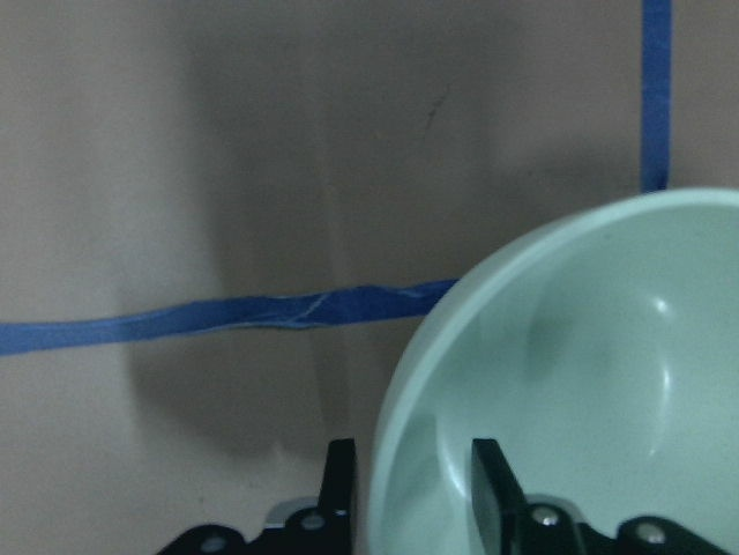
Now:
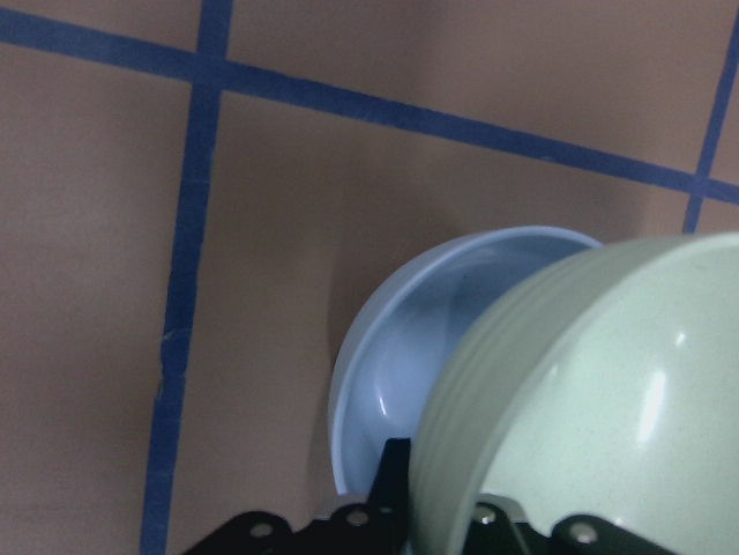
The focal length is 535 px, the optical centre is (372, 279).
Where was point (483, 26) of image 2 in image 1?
out of view
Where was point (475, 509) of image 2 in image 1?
on the gripper
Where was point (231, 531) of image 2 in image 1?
on the gripper
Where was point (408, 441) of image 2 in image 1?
on the gripper
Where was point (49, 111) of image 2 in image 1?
out of view
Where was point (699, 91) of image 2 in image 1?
out of view
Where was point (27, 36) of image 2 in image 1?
out of view
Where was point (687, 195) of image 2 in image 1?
out of view
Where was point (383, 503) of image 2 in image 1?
on the gripper
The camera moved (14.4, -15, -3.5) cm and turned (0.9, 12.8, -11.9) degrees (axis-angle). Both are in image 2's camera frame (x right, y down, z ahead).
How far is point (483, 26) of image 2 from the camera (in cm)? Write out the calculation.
Same point in image 1: out of view, so can't triangulate
Estimated depth ≈ 21.3 cm
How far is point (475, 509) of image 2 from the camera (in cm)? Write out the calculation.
Same point in image 1: it moves with the camera, so can't triangulate
Estimated depth ≈ 11.4 cm
